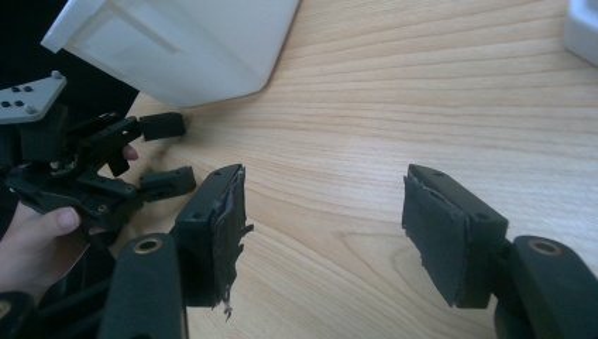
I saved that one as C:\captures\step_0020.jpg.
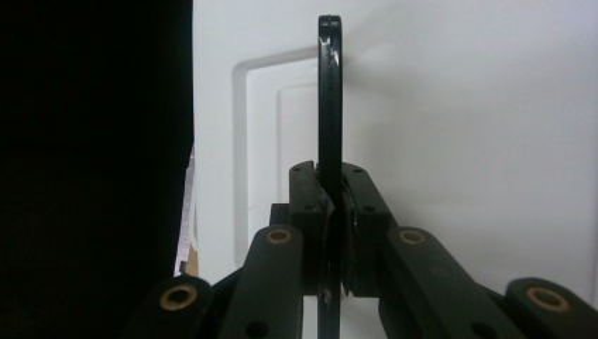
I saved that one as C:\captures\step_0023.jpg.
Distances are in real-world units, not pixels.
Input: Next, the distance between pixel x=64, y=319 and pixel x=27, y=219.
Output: 33 cm.
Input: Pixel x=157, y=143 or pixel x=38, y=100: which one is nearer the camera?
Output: Pixel x=38, y=100.
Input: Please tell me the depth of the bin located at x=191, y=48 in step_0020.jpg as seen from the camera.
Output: 21 cm.
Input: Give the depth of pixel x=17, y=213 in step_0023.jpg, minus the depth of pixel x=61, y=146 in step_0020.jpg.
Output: 62 cm.
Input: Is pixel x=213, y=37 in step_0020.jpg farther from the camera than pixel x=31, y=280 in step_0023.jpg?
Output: No.
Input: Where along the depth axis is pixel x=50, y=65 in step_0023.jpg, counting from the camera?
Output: 84 cm.
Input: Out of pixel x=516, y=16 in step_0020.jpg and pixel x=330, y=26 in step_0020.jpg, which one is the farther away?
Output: Pixel x=330, y=26 in step_0020.jpg.
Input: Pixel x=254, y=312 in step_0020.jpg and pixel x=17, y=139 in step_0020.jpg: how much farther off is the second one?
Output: 4 cm.
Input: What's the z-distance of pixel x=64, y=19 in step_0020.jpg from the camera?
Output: 20 cm.
